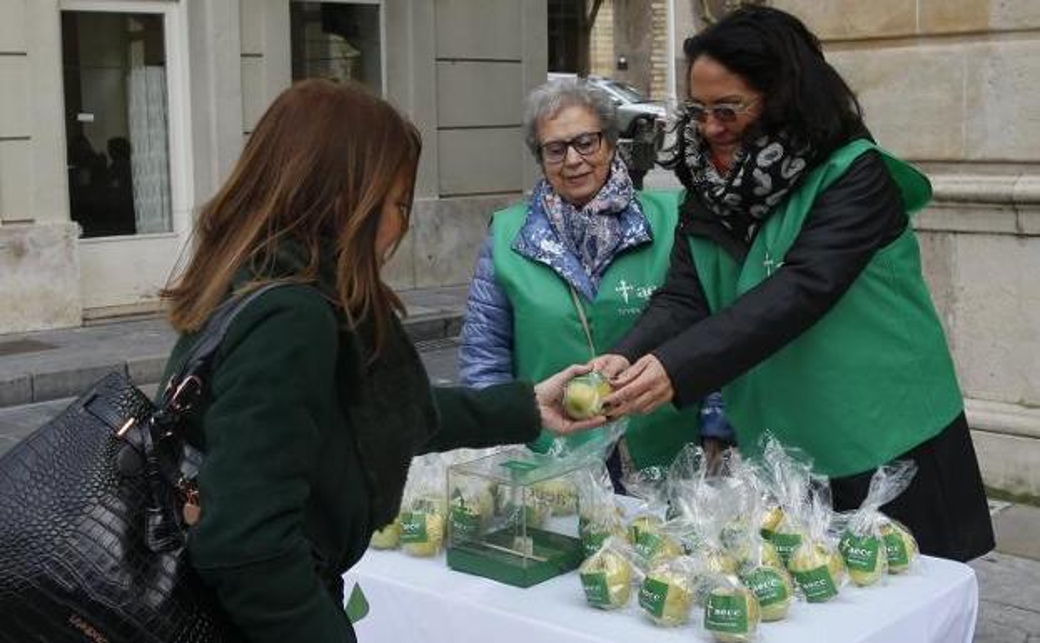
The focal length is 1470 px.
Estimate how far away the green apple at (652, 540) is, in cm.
275.2
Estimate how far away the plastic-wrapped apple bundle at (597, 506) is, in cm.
288.7
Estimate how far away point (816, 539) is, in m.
2.646
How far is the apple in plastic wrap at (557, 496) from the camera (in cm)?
289.6
